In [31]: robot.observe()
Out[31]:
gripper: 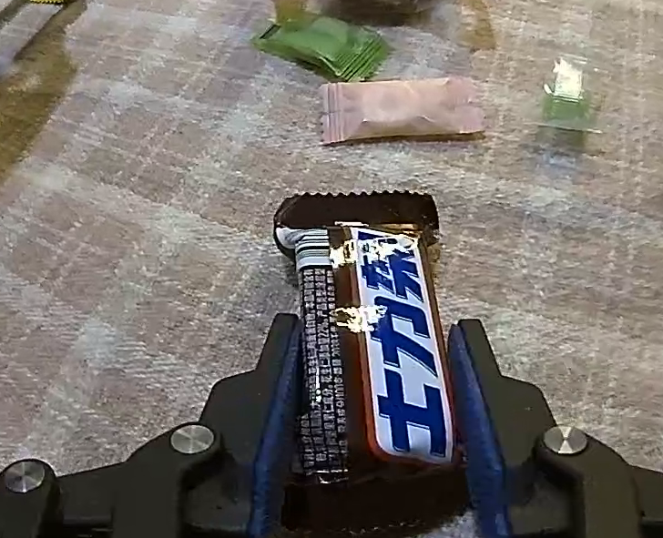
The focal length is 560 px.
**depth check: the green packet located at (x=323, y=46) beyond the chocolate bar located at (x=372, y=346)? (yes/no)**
yes

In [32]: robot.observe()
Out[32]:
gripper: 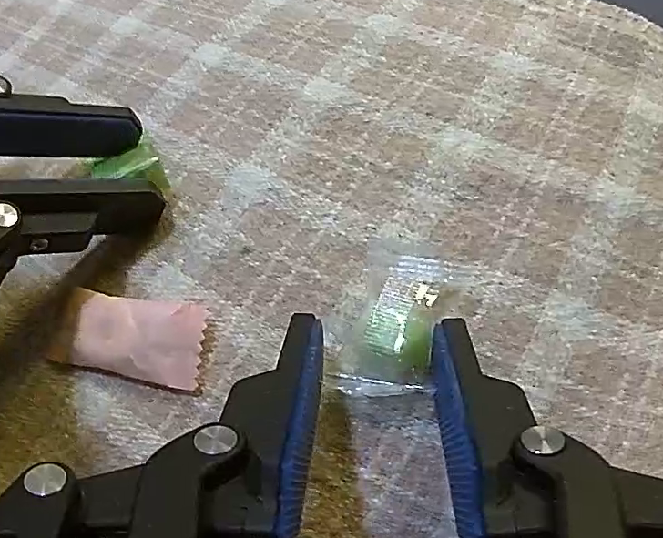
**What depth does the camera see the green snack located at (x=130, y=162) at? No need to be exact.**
157mm

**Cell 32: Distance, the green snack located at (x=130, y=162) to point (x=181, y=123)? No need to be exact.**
26mm

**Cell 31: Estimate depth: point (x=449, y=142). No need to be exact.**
160mm

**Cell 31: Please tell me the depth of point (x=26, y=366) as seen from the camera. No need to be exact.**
132mm

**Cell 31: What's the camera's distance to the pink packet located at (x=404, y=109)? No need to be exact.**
161mm

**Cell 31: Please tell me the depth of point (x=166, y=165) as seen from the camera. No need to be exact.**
163mm

